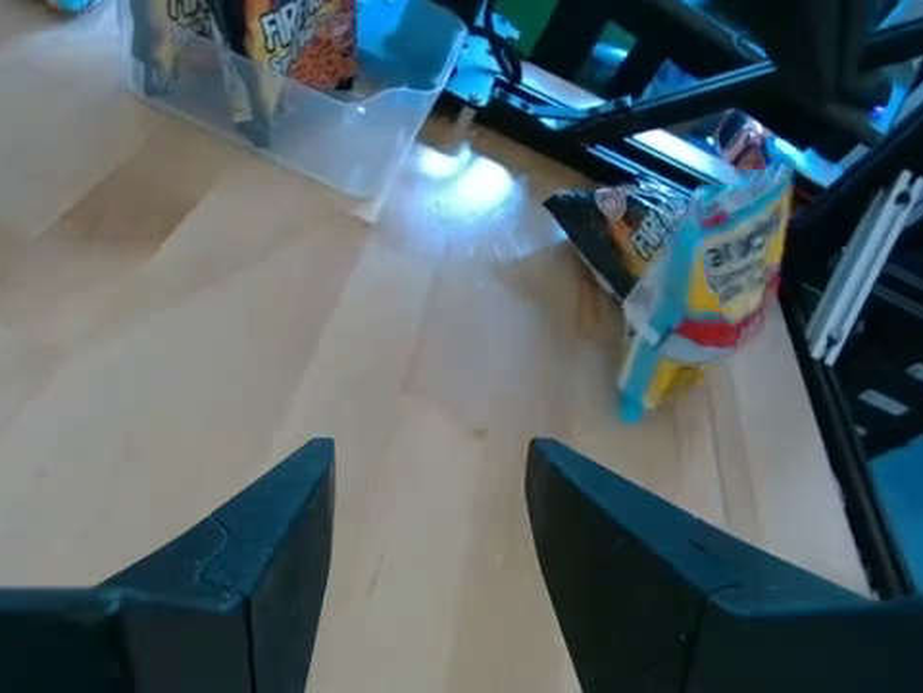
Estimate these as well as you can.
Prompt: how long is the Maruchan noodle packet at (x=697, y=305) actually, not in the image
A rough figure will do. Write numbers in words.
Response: one hundred fifty-three millimetres

